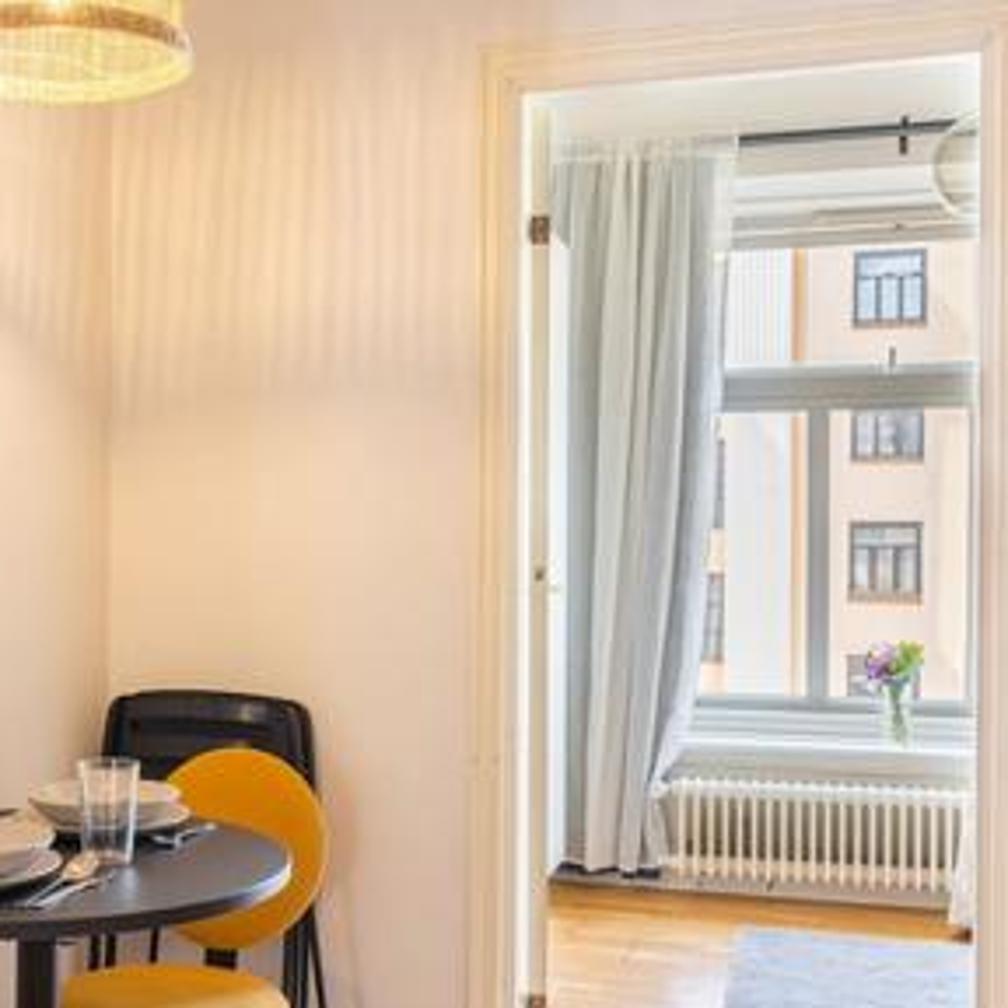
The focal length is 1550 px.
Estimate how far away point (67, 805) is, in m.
2.44
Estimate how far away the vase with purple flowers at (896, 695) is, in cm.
543.4
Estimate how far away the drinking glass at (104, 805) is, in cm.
225.4
